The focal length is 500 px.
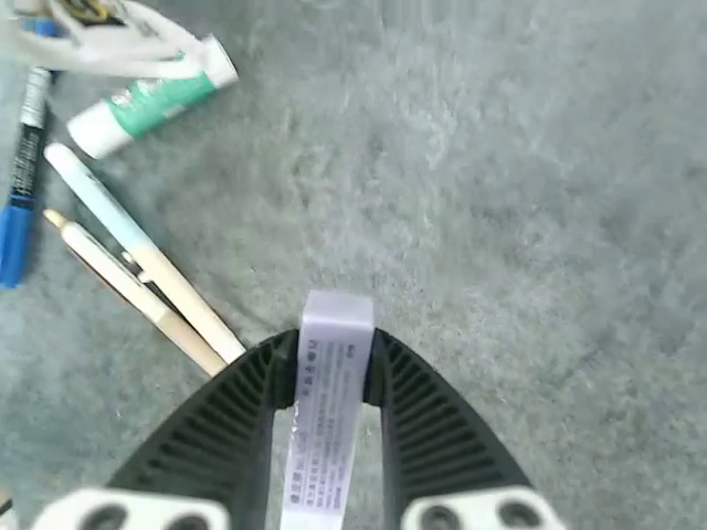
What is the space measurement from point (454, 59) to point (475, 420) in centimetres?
20.3

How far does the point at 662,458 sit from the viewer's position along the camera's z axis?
0.25 m

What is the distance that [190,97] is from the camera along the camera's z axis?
248 millimetres

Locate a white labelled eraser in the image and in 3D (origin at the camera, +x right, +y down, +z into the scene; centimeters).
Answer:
[324, 431], at (-1.0, 4.2, 12.6)

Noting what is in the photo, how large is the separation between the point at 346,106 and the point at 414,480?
20.5 cm

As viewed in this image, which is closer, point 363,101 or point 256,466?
point 256,466

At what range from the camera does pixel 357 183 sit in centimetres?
25.3

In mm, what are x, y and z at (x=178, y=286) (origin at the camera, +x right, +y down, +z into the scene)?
(-93, 10, 251)

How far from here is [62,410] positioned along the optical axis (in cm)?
26.6

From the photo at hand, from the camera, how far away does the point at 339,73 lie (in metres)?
0.25

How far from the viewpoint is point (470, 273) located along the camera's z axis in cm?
25.3

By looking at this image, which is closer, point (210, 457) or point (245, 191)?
point (210, 457)

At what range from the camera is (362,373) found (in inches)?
4.75

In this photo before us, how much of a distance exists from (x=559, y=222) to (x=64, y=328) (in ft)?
0.86

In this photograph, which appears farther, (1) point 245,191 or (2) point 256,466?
(1) point 245,191

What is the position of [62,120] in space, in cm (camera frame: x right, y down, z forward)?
(-15.6, -7.5, 25.8)

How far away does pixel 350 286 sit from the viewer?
25.6 cm

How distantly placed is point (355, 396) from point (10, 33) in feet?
0.91
